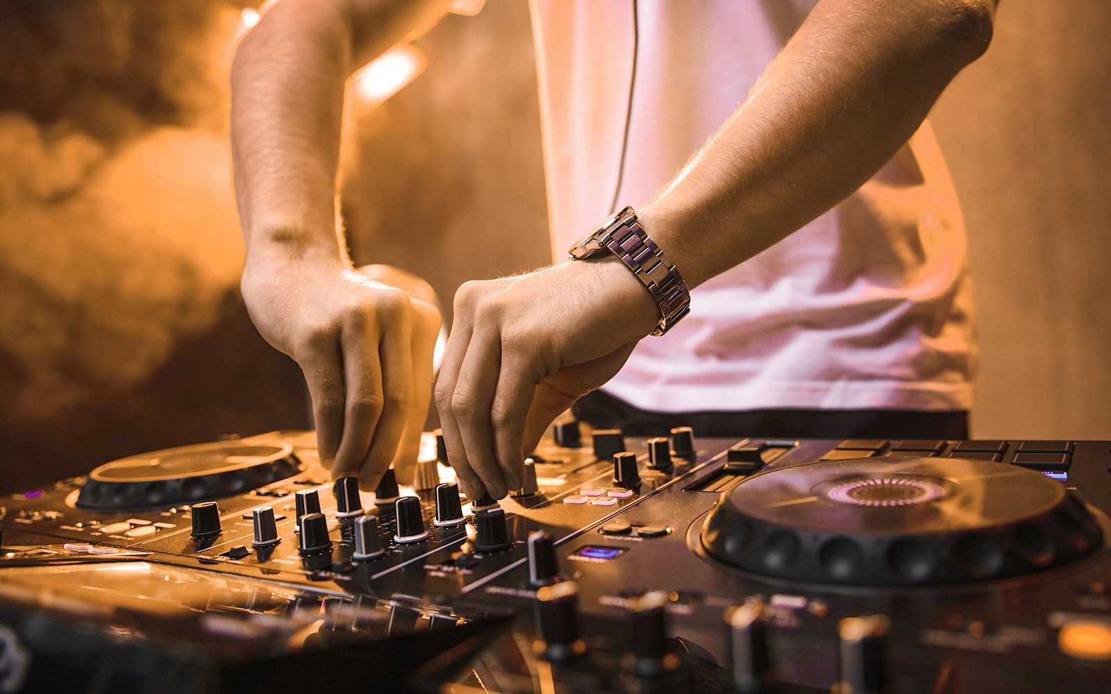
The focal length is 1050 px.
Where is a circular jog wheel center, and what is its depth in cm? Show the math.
Position in the image: (188, 475)
Edge pixels: (79, 494), (294, 456)
Span in the image = √((294 - 79)² + (494 - 456)²) = 218 px
Real span ≈ 14.0 cm
Distance = focal length · real span / span in the image = 1050 · 14.0 / 218 = 67.4 cm
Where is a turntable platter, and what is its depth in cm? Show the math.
Position in the image: (898, 521)
Edge pixels: (705, 525), (1094, 521)
Span in the image = √((1094 - 705)² + (525 - 521)²) = 389 px
Real span ≈ 14.9 cm
Distance = focal length · real span / span in the image = 1050 · 14.9 / 389 = 40.2 cm
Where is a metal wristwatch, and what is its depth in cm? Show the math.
Position in the image: (640, 264)
Edge pixels: (603, 225), (687, 314)
Span in the image = √((687 - 603)² + (314 - 225)²) = 122 px
Real span ≈ 6.4 cm
Distance = focal length · real span / span in the image = 1050 · 6.4 / 122 = 55.1 cm
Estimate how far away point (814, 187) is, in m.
0.567
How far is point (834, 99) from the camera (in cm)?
54.8
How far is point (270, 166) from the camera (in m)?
0.722
